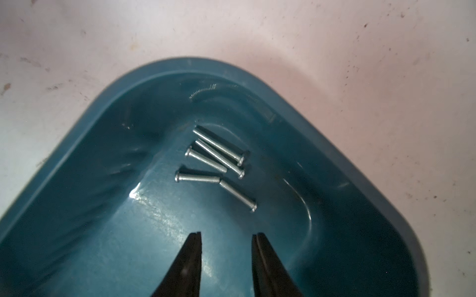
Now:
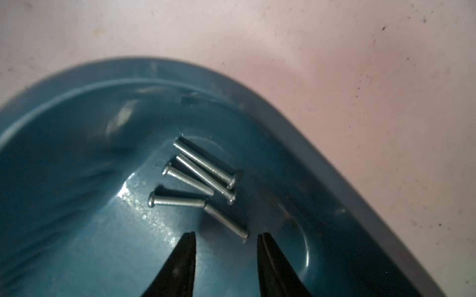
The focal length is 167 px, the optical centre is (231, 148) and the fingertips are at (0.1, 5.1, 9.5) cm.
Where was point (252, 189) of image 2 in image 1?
[258, 166]
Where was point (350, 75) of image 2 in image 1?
[339, 66]
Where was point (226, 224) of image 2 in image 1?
[238, 197]
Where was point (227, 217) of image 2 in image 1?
[238, 191]
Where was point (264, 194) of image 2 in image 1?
[269, 170]
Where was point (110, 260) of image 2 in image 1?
[140, 233]
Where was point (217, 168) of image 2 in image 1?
[228, 149]
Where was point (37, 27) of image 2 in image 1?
[89, 47]
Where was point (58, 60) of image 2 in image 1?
[104, 71]
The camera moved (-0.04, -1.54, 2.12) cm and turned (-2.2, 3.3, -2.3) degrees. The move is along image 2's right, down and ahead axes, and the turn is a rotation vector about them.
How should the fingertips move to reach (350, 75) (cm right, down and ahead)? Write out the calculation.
Same point in image 1: (339, 66)
Lens distortion: small
Corrected for the turn = (339, 66) rotated by (2.2, -3.3, 2.3) degrees = (331, 65)
Disparity in x = 331 - 350 = -19 px
Pixels from centre = 331 - 231 = 100 px
Depth = (focal length * move right - pixels from centre * move ahead) / disparity = (167 * (-0.04) - 100 * 2.12) / (-19) = (-6.68 - 212) / (-19) = -218.68 / (-19) = 11.5 cm
Right of the camera ≈ 8.2 cm
Down from the camera ≈ -4.7 cm
Offset = (right, down, depth) - fingertips = (8.2, -4.7, 11.5) - (0.1, 5.1, 9.5) = (8.1, -9.8, 2.0) cm
Between the fingers? no
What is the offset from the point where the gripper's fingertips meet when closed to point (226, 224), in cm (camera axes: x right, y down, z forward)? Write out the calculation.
Same point in image 1: (238, 197)
Lens distortion: small
Corrected for the turn = (238, 197) rotated by (2.2, -3.3, 2.3) degrees = (227, 190)
Disparity in y = 190 - 224 = -34 px
Pixels from centre = 190 - 148 = 42 px
Depth = (focal length * move down - pixels from centre * move ahead) / disparity = (167 * (-1.54) - 42 * 2.12) / (-34) = (-257.18 - 89.04) / (-34) = -346.22 / (-34) = 10.2 cm
Right of the camera ≈ -0.3 cm
Down from the camera ≈ 4.3 cm
Offset = (right, down, depth) - fingertips = (-0.3, 4.3, 10.2) - (0.1, 5.1, 9.5) = (-0.4, -0.8, 0.7) cm
Between the fingers? maybe
